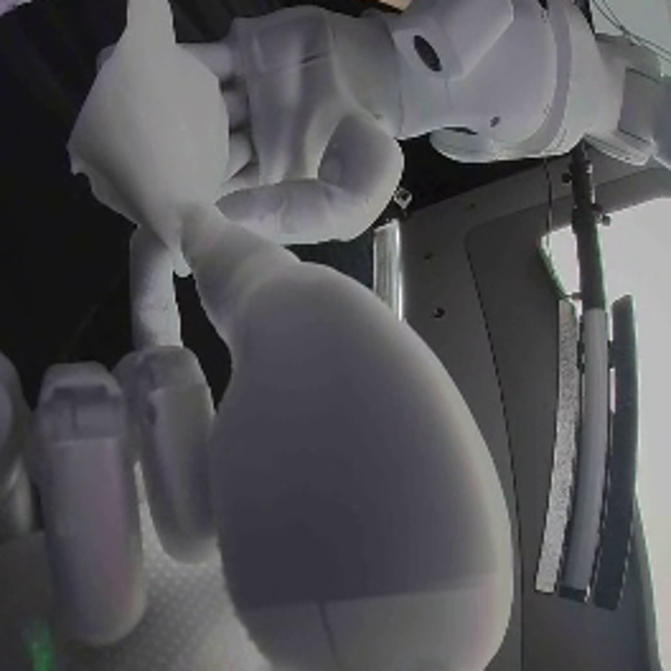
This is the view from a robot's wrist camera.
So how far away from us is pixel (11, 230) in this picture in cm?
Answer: 37.6cm.
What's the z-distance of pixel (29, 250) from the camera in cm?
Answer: 40.6cm.
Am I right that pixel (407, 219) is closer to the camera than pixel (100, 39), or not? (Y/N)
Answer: N.
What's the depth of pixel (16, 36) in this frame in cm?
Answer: 36.8cm.
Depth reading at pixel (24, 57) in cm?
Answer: 38.8cm.
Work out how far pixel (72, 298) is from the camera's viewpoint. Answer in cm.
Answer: 48.2cm.
